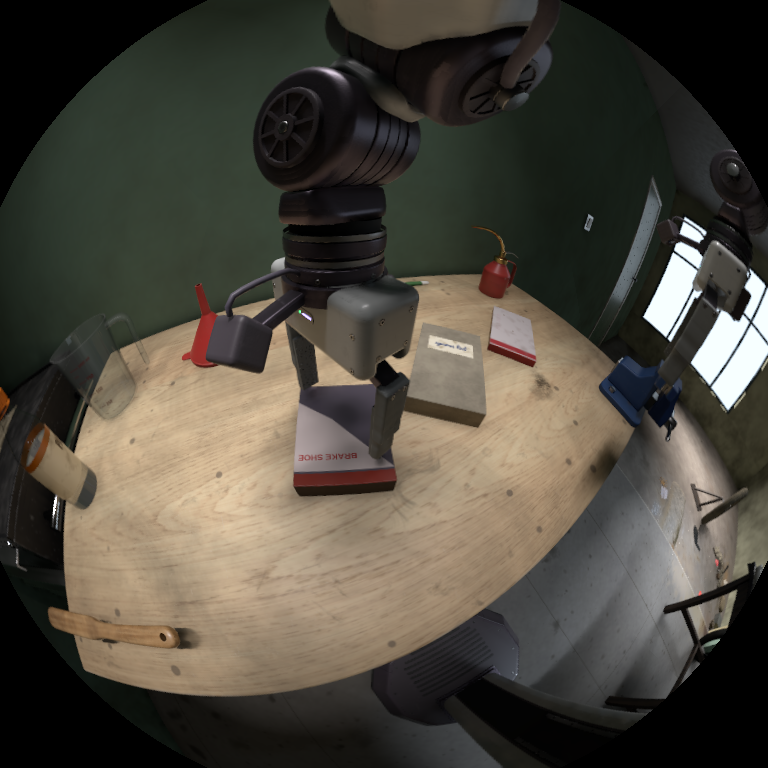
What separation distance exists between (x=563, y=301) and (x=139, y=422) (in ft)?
5.88

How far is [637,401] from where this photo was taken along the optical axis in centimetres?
34.4

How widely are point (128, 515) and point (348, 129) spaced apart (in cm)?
41.1

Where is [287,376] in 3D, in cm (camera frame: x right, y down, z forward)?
(-14.2, -1.1, 35.6)

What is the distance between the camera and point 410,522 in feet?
0.75

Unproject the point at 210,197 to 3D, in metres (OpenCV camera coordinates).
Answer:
(-0.327, -0.351, 0.308)

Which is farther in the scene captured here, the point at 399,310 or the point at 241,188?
the point at 241,188

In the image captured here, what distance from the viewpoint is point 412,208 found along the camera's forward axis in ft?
1.70

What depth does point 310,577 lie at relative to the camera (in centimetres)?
18.1

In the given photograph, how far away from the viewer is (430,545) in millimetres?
213

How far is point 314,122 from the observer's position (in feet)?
0.20

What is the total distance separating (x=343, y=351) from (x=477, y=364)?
0.28m

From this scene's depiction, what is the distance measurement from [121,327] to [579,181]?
1628 mm

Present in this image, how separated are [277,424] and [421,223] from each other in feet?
1.89

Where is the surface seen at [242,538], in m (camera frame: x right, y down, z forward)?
(-0.142, 0.155, 0.195)

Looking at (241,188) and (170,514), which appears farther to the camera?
(241,188)

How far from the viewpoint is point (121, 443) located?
0.23 meters

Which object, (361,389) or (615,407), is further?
(615,407)

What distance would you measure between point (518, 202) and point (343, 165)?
0.86m

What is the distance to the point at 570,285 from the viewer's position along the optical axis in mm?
1108

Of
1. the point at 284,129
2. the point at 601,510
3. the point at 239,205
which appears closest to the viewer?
the point at 284,129

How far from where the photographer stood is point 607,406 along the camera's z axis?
1.219 feet

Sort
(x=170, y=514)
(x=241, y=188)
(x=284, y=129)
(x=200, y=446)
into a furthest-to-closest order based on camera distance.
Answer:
(x=241, y=188), (x=200, y=446), (x=170, y=514), (x=284, y=129)
